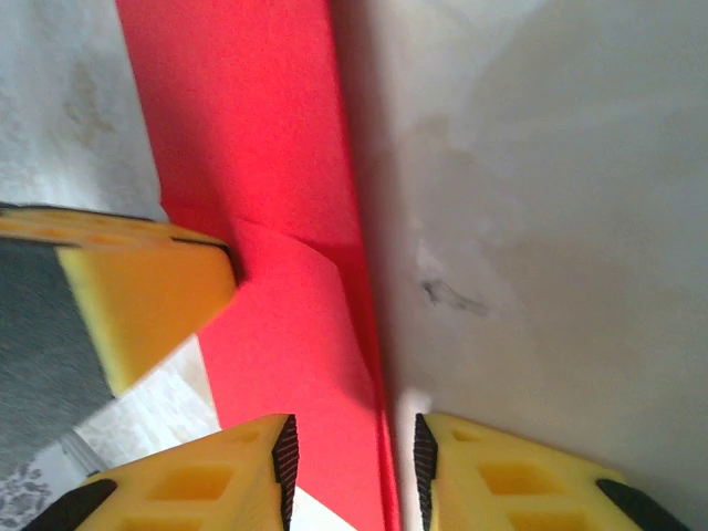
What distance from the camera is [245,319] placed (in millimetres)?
130

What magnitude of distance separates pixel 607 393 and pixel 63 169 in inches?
9.36

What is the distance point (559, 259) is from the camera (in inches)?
2.50

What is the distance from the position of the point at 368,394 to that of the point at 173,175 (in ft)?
0.29

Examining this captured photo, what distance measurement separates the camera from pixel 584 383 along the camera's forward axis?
0.220ft

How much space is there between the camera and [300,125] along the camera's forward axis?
0.09m

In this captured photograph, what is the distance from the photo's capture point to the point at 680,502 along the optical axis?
6.3 cm

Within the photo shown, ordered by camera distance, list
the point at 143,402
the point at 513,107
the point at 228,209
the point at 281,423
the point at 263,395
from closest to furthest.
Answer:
the point at 513,107 < the point at 281,423 < the point at 228,209 < the point at 263,395 < the point at 143,402

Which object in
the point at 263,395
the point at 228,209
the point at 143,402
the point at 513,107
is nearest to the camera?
the point at 513,107

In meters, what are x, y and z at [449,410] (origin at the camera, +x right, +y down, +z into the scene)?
(0.019, 0.029, 0.088)

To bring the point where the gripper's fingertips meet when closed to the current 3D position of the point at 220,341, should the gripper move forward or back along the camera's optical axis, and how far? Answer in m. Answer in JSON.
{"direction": "forward", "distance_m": 0.053}

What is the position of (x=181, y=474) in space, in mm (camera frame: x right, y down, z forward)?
(-28, 33, 70)

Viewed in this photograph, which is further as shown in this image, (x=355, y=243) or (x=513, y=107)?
(x=355, y=243)

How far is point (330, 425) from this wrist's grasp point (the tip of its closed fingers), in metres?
0.03

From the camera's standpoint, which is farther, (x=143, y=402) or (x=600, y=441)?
(x=143, y=402)

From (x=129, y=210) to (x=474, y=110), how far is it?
0.15m

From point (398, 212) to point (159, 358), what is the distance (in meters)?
0.07

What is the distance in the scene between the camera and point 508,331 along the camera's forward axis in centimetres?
7.3

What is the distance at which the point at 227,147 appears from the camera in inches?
4.26

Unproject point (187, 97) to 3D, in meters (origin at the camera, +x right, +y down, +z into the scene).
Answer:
(-0.044, -0.045, 0.114)

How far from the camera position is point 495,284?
7.2cm

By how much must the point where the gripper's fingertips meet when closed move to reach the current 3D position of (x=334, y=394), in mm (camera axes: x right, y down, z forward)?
(-6, -4, 18)

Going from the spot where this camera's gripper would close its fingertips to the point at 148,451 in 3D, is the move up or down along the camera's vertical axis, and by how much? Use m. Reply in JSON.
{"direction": "down", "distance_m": 0.083}

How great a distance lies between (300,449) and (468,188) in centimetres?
10.0

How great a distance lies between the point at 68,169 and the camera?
0.668 feet

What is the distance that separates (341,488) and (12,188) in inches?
12.46

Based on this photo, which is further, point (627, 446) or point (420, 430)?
point (420, 430)
